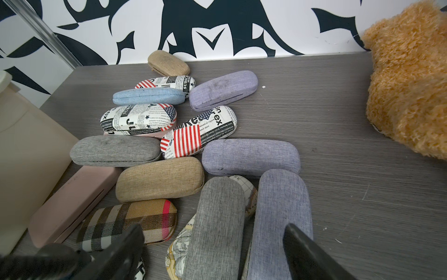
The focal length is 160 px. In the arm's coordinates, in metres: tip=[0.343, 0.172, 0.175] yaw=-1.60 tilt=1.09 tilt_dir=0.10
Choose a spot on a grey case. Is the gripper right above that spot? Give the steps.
Grey case: pixel (217, 218)
Spot straight below the gripper: (235, 243)
Offset right in the picture ≈ -0.017 m
Offset up in the picture ≈ 0.022 m
Picture right, in the arm's axes = (cos(yaw), sin(yaw)) = (cos(-1.60), sin(-1.60)) = (-0.029, -1.000)
Picture up, in the arm's axes = (-sin(yaw), cos(yaw)) = (1.000, -0.029)
Move = offset right × picture right + offset up × picture up = -0.017 × (-0.029, -1.000) + 0.022 × (1.000, -0.029) = (0.022, 0.016) m
Goal = tip + move = (0.343, 0.172) + (0.022, 0.016) = (0.365, 0.188) m
Length of the move = √(0.022² + 0.016²) = 0.027 m
Lined up (within 0.02 m)? 0.027 ≥ 0.02, so no
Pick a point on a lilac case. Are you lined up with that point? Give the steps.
Lilac case: pixel (280, 218)
Spot straight below the gripper: (235, 243)
Offset right in the picture ≈ 0.051 m
Offset up in the picture ≈ 0.022 m
Picture right, in the arm's axes = (cos(yaw), sin(yaw)) = (cos(-1.60), sin(-1.60)) = (-0.029, -1.000)
Picture up, in the arm's axes = (-sin(yaw), cos(yaw)) = (1.000, -0.029)
Move = offset right × picture right + offset up × picture up = 0.051 × (-0.029, -1.000) + 0.022 × (1.000, -0.029) = (0.021, -0.052) m
Goal = tip + move = (0.343, 0.172) + (0.021, -0.052) = (0.364, 0.120) m
Length of the move = √(0.021² + (-0.052)²) = 0.056 m
Lined up (within 0.02 m)? 0.056 ≥ 0.02, so no
